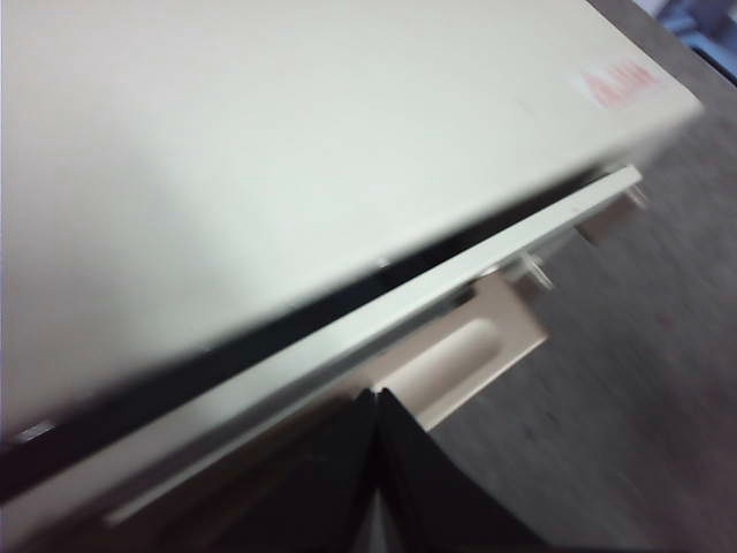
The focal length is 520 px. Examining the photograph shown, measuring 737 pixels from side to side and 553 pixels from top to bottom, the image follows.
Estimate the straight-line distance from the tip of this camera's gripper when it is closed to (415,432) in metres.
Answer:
0.028

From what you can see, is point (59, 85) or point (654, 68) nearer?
point (59, 85)

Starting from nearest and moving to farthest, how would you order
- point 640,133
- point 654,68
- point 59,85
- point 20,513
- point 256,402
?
point 20,513 < point 256,402 < point 59,85 < point 640,133 < point 654,68

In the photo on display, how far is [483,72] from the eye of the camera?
0.598ft

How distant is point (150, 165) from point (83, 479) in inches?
2.72

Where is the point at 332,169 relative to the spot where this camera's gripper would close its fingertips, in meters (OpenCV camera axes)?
(-0.013, -0.058, 0.015)

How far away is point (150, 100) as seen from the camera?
132 millimetres

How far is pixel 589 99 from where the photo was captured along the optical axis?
0.635 ft

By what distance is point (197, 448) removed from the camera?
3.98 inches

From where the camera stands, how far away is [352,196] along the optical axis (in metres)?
0.135

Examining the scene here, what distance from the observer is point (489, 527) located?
68mm

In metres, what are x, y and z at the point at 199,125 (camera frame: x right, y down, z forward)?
(-0.045, -0.038, 0.133)

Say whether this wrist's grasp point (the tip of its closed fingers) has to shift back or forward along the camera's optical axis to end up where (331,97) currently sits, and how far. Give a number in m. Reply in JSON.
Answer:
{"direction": "forward", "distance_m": 0.029}

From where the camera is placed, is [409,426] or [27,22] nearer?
[409,426]

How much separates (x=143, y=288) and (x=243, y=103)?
6.1cm

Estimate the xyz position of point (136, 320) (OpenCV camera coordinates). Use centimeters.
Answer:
(-4.7, 0.9, 10.3)

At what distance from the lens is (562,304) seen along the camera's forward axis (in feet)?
1.380

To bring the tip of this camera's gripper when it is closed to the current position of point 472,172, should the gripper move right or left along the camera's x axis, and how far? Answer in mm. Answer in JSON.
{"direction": "right", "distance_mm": 27}

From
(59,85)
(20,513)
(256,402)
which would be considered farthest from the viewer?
(59,85)

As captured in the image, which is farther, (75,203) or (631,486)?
(631,486)

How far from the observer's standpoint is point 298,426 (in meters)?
0.119

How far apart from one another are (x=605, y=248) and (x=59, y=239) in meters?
0.453

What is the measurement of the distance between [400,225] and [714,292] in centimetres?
46.3

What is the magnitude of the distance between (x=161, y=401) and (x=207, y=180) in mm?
52

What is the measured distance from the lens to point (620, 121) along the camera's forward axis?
192 mm

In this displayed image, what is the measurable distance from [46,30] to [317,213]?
85mm

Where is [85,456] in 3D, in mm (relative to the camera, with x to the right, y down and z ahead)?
(-52, 32, 94)
